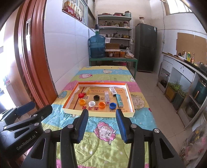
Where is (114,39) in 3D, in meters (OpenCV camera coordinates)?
(0.366, -1.560, 2.055)

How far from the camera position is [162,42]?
4.882 ft

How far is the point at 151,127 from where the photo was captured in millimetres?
247

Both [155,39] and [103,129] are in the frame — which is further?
[155,39]

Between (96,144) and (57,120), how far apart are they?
196 millimetres

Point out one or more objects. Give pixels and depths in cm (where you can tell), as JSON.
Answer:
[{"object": "clear vial", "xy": [106, 97]}, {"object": "quilted tabletop", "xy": [103, 141], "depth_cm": 22.3}, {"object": "shallow cardboard tray", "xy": [130, 99], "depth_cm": 35.1}]

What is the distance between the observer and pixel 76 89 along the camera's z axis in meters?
0.455

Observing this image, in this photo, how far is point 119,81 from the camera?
0.554 meters

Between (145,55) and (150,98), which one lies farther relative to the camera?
(145,55)

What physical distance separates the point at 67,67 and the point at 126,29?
2.218 m

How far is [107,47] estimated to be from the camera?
1.234 m

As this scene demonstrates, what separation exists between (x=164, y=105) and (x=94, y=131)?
127.1 cm

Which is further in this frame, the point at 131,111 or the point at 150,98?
the point at 150,98

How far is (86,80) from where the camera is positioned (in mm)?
583

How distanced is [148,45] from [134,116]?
2.277 metres

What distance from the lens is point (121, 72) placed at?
2.247ft

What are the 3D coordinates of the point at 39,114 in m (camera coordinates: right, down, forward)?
(-0.101, 0.039, 0.092)

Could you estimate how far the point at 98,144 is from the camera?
212mm
